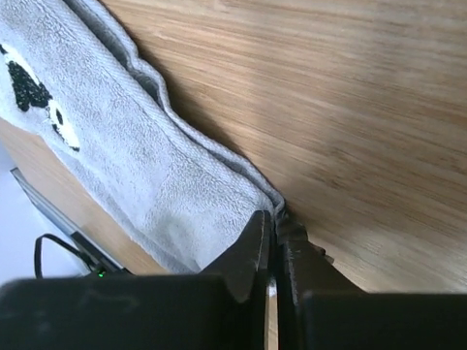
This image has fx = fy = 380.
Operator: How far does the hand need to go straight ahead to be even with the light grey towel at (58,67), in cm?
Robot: 6.6 centimeters
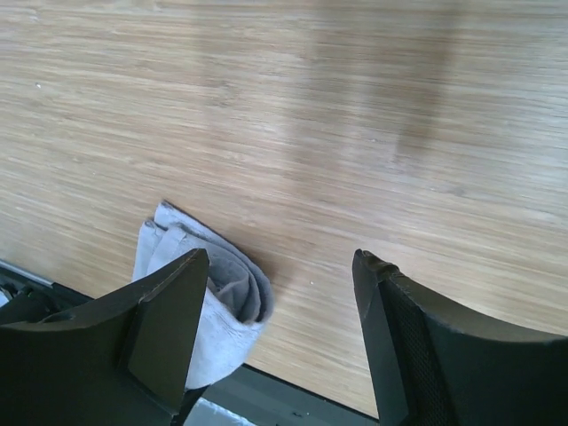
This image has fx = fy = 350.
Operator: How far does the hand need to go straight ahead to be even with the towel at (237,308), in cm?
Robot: 2.8 centimeters
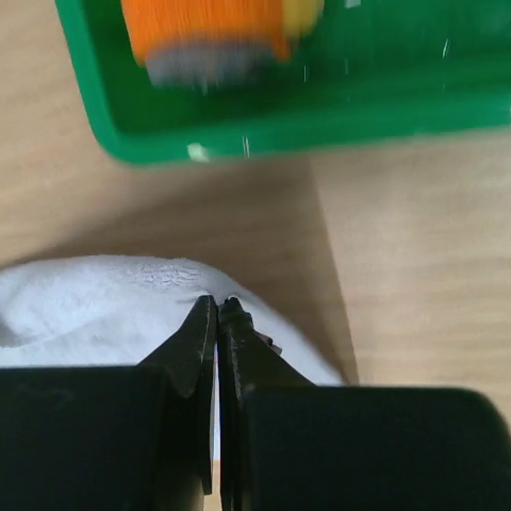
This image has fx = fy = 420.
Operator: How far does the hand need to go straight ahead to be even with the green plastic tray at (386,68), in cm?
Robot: 8.3 centimeters
